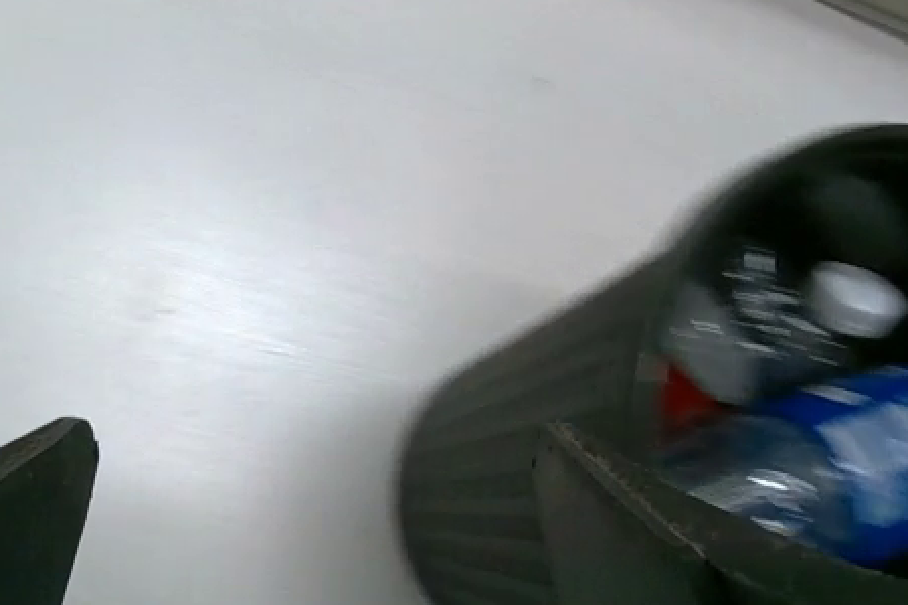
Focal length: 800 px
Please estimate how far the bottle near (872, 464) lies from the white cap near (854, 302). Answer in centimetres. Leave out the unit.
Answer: 8.4
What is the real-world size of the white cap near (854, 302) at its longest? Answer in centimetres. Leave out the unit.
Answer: 4.2
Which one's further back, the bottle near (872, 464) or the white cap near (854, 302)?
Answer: white cap
